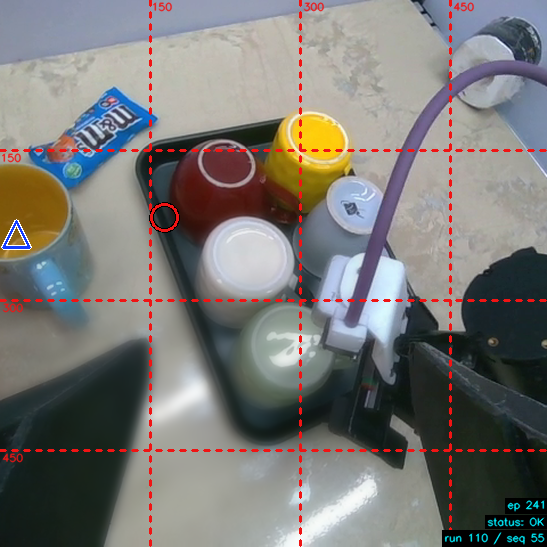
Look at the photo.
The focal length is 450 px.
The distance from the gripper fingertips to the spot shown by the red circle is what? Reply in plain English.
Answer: Right now, the spot shown by the red circle is 368 millimetres from the gripper tips.
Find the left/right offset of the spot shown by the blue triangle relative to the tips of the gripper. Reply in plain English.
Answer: The TCP must translate sideways to align with the spot shown by the blue triangle, by 255 millimetres to the left.
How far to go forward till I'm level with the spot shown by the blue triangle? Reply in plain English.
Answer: The forward offset of the spot shown by the blue triangle from the gripper's fingertips along the gripper's pointing direction is 223 millimetres.
